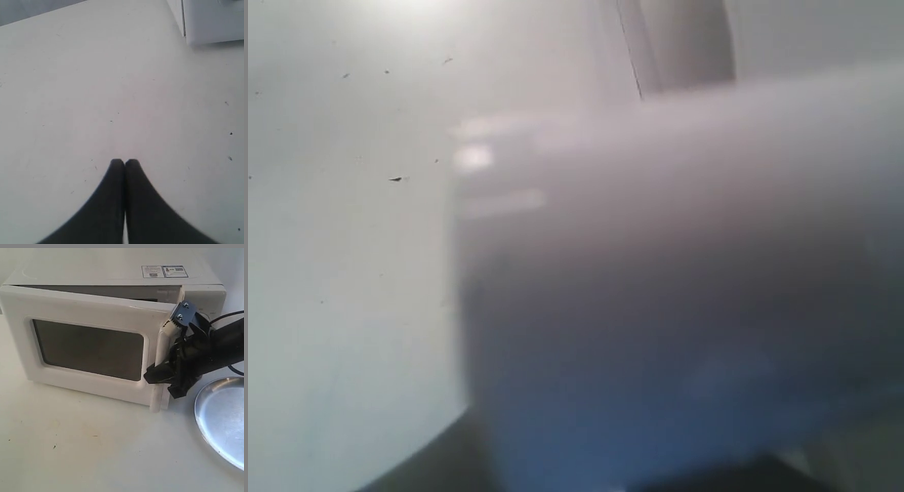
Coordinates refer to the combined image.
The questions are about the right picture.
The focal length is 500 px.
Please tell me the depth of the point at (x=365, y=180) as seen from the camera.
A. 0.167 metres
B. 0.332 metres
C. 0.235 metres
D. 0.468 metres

B

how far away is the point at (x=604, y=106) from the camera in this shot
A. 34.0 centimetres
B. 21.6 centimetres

A

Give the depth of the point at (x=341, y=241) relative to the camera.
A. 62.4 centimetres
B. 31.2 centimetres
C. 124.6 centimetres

B

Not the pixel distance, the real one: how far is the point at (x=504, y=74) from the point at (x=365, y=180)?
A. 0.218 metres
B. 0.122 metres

B

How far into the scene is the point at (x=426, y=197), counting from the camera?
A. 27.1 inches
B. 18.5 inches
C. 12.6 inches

C

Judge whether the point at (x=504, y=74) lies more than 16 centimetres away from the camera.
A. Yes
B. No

A

